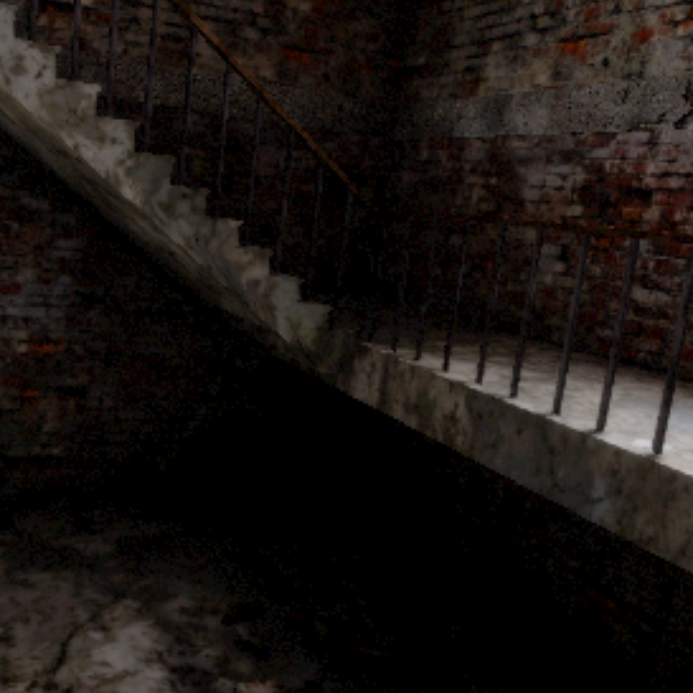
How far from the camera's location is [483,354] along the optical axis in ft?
12.9

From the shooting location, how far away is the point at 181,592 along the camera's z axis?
520 cm

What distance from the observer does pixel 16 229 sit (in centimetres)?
592

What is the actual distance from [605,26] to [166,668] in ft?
15.4

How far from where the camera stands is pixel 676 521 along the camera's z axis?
9.63 feet

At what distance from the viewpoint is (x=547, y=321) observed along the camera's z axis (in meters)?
5.73

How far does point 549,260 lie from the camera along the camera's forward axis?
5.72 metres

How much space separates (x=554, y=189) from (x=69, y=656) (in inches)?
167

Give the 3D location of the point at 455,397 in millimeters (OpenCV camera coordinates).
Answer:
(497, 241, 3978)

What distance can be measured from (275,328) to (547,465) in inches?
67.5

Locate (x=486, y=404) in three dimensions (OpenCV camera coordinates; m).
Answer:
(0.61, 0.26, 3.79)

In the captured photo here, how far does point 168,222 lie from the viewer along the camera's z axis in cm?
408

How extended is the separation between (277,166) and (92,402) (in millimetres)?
2526

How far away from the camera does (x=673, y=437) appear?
3413 millimetres

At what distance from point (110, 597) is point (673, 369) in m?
3.60

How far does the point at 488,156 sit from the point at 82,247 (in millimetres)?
3204

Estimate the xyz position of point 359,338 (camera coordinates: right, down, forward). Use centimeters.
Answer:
(5, -5, 490)

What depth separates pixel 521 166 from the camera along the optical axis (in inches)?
235
